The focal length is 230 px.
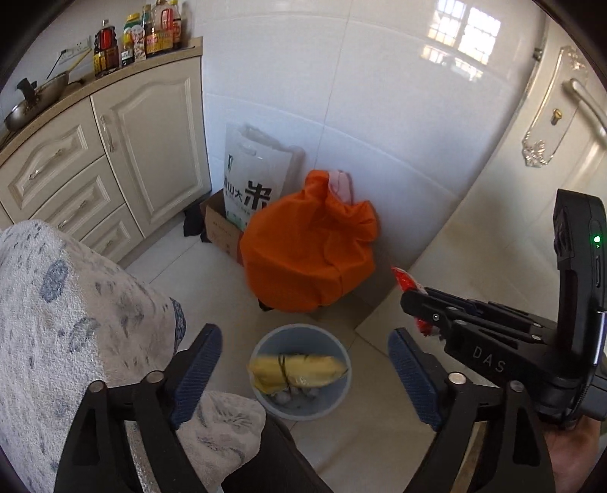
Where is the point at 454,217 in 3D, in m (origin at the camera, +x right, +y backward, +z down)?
(0.281, -0.380, -0.091)

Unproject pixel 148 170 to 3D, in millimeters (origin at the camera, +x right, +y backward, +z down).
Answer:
(-585, -696, -355)

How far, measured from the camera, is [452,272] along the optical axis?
449mm

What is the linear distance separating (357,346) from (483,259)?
1.935 ft

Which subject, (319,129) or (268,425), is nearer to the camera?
(268,425)

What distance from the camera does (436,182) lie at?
1.523ft

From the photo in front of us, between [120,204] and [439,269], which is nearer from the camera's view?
[439,269]

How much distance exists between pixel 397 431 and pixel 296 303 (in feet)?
2.10

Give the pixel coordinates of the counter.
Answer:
[49, 110]

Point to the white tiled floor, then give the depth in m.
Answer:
(364,447), 0.643 m

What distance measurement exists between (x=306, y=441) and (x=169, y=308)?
658 millimetres

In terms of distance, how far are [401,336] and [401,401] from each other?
2.854 feet

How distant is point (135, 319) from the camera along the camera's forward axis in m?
0.20

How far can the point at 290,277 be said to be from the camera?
1.853 ft

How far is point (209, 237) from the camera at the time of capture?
37.59 inches

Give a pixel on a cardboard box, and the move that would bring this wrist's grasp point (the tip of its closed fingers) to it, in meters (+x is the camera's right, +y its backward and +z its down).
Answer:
[222, 227], offset (-0.311, -0.722, -0.180)

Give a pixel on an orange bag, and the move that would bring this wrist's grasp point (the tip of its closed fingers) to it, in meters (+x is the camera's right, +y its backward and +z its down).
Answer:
(309, 247), offset (0.012, -0.485, -0.083)

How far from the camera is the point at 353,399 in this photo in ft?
2.43

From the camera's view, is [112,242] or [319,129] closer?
[319,129]

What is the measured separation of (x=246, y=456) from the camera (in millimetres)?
156

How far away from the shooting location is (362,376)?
790mm

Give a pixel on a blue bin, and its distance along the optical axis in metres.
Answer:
[302, 340], 0.648 metres
